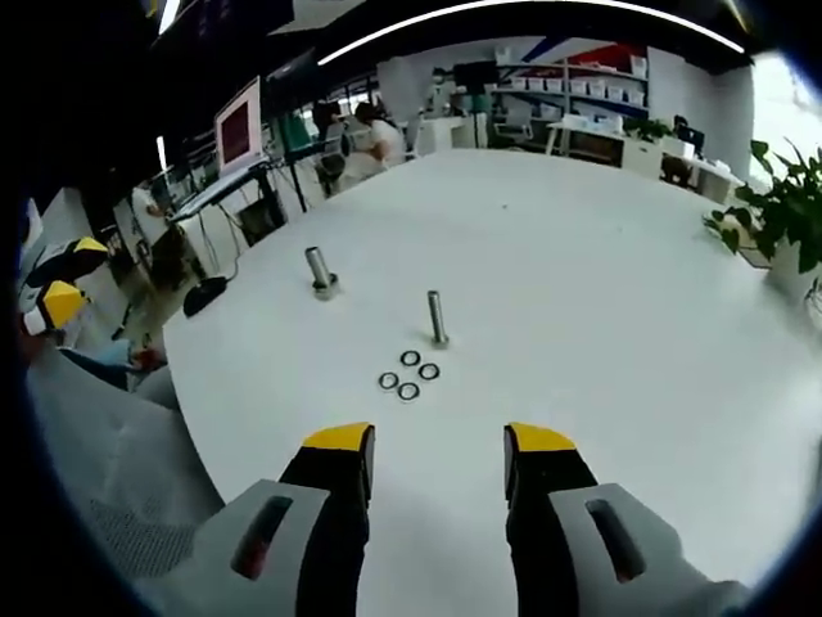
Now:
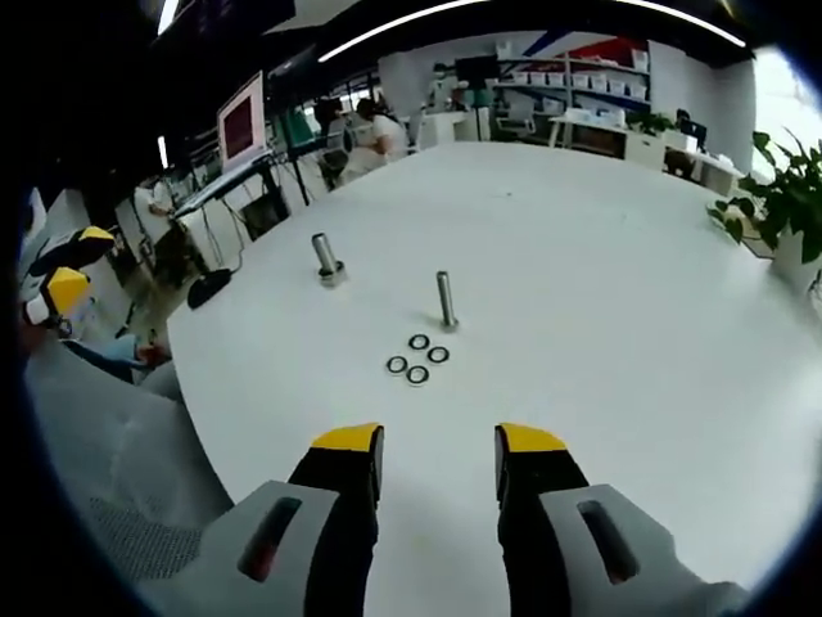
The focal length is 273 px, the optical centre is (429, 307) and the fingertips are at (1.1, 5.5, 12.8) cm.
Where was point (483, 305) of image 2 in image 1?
[475, 321]
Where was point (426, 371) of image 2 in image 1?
[417, 388]
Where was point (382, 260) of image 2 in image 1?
[375, 272]
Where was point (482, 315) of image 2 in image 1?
[473, 331]
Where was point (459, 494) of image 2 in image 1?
[456, 504]
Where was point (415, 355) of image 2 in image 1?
[406, 371]
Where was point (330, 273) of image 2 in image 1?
[324, 286]
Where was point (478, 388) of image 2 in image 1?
[469, 405]
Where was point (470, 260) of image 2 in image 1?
[465, 271]
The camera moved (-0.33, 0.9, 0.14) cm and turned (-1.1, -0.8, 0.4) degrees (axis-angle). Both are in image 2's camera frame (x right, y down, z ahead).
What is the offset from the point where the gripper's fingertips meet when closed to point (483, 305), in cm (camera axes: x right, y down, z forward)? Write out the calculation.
In image 1: (475, 321)
Lens distortion: small
Corrected for the turn = (475, 321) rotated by (1.1, 0.8, -0.4) degrees = (479, 315)
Disparity in y = 315 - 305 = 10 px
Pixels from centre = 315 - 307 = 8 px
Depth = (focal length * move down - pixels from centre * move ahead) / disparity = (273 * 0.9 - 8 * 0.14) / 10 = (245.7 - 1.12) / 10 = 244.58 / 10 = 24.5 cm
Right of the camera = (x - centre x) * depth / focal length = (483 - 429) * 24.5 / 273 = 4.8 cm
Down from the camera = (y - centre y) * depth / focal length = (305 - 307) * 24.5 / 273 = -0.2 cm
Offset = (right, down, depth) - fingertips = (4.8, -0.2, 24.5) - (1.1, 5.5, 12.8) = (3.7, -5.7, 11.7) cm
Between the fingers? no
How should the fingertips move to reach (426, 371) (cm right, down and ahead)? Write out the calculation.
In image 1: (417, 388)
Lens distortion: too large to triangulate
Depth by eye: about 20.8 cm
Right of the camera = (x - centre x) * depth / focal length = (426 - 429) * 20.8 / 273 = -0.2 cm
Down from the camera = (y - centre y) * depth / focal length = (371 - 307) * 20.8 / 273 = 4.9 cm
Offset = (right, down, depth) - fingertips = (-0.2, 4.9, 20.8) - (1.1, 5.5, 12.8) = (-1.3, -0.6, 8.0) cm
Between the fingers? no
